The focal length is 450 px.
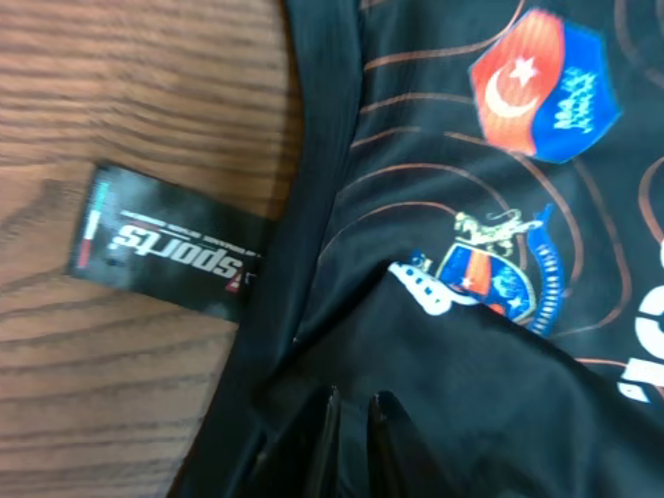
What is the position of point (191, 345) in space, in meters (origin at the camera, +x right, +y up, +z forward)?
(-0.038, -0.027, 0.126)

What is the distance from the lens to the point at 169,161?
0.393 ft

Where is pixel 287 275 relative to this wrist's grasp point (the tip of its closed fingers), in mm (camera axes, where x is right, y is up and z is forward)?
(-16, 27, 28)

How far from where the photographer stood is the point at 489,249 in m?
0.125

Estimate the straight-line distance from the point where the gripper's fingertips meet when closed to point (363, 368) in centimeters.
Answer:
3.1

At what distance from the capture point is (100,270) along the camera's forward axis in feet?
0.403

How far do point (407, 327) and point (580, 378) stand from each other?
0.181 feet

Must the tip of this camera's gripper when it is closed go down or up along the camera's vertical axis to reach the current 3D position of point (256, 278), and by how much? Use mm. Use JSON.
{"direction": "up", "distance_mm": 26}

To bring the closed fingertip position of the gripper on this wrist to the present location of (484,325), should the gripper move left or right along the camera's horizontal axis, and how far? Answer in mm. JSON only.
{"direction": "right", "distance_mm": 39}

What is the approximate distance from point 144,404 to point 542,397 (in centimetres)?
11.4

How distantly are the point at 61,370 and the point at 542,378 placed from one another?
0.445ft

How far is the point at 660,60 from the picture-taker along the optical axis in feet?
0.390

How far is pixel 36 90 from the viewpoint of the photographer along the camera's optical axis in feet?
0.382

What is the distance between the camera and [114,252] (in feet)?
0.401

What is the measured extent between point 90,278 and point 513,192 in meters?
0.118

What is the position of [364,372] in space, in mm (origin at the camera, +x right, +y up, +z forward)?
(9, -35, 126)

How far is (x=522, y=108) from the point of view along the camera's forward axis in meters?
0.119

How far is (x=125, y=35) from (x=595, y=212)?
0.135 meters

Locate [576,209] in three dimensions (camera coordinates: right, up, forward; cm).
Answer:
(7.0, 1.1, 12.4)

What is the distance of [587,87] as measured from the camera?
118 mm

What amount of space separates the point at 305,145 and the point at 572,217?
3.07 inches

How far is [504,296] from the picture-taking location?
12.7 centimetres
